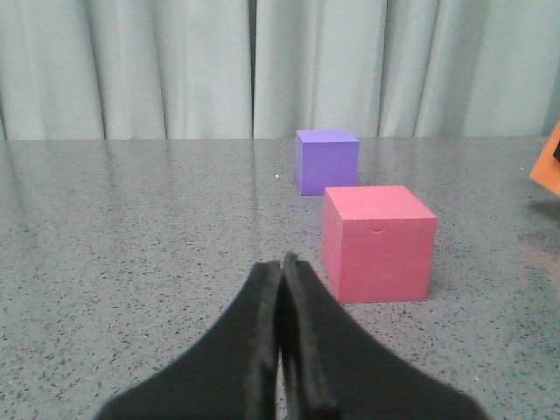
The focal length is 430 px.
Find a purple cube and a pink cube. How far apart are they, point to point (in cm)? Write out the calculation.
Purple cube: at (327, 152), depth ~ 45.2 cm
Pink cube: at (378, 227), depth ~ 26.5 cm
Difference in the image plane ~ 6.4 cm
Depth difference = 45.2 - 26.5 = 18.7 cm
Total distance = sqrt(difference in the image plane**2 + depth difference**2) = sqrt(6.4**2 + 18.7**2) = 19.8 cm
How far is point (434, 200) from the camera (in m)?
0.456
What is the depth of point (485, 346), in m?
0.244
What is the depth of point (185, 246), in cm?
35.7
